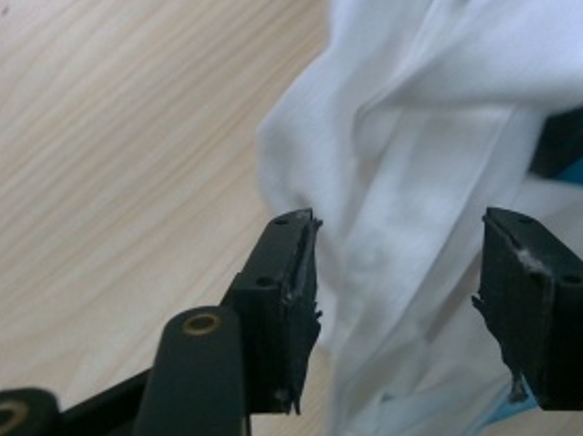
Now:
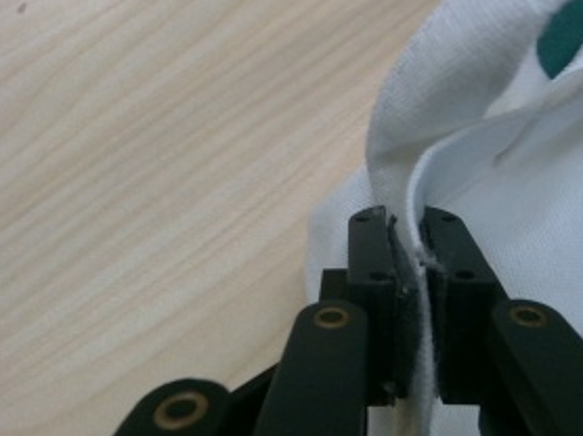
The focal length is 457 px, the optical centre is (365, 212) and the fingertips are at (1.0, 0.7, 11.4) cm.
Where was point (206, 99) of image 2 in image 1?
[160, 62]
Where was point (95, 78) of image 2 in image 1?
[68, 58]
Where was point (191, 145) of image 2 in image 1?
[151, 99]
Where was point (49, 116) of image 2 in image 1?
[33, 91]
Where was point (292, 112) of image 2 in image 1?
[233, 62]
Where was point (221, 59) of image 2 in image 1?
[170, 29]
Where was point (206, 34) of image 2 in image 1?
[156, 11]
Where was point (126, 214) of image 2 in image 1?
[103, 158]
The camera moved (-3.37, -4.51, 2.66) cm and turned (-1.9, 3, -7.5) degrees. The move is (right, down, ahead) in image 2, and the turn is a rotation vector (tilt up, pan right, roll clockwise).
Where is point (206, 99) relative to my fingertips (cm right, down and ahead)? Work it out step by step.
Match in image 1: (160, 62)
Lens distortion: small
Without the rotation = (160, 62) rotated by (1.9, -3, 7.5) degrees = (151, 13)
Shift in y = 13 - 99 = -86 px
Pixels from centre = 13 - 212 = -199 px
Depth = (focal length * move down - pixels from centre * move ahead) / shift = (457 * (-4.51) - (-199) * 2.66) / (-86) = (-2061.07 - (-529.34)) / (-86) = -1531.73 / (-86) = 17.8 cm
Right of the camera = (x - centre x) * depth / focal length = (206 - 365) * 17.8 / 457 = -6.2 cm
Down from the camera = (y - centre y) * depth / focal length = (99 - 212) * 17.8 / 457 = -4.4 cm
Offset = (right, down, depth) - fingertips = (-6.2, -4.4, 17.8) - (1.0, 0.7, 11.4) = (-7.2, -5.1, 6.4) cm
Between the fingers? no
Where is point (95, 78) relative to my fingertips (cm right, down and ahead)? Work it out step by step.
Match in image 1: (68, 58)
Lens distortion: small
Without the rotation = (68, 58) rotated by (1.9, -3, 7.5) degrees = (54, -6)
Shift in y = -6 - 78 = -84 px
Pixels from centre = -6 - 212 = -218 px
Depth = (focal length * move down - pixels from centre * move ahead) / shift = (457 * (-4.51) - (-218) * 2.66) / (-84) = (-2061.07 - (-579.88)) / (-84) = -1481.19 / (-84) = 17.6 cm
Right of the camera = (x - centre x) * depth / focal length = (95 - 365) * 17.6 / 457 = -10.4 cm
Down from the camera = (y - centre y) * depth / focal length = (78 - 212) * 17.6 / 457 = -5.2 cm
Offset = (right, down, depth) - fingertips = (-10.4, -5.2, 17.6) - (1.0, 0.7, 11.4) = (-11.4, -5.9, 6.2) cm
Between the fingers? no
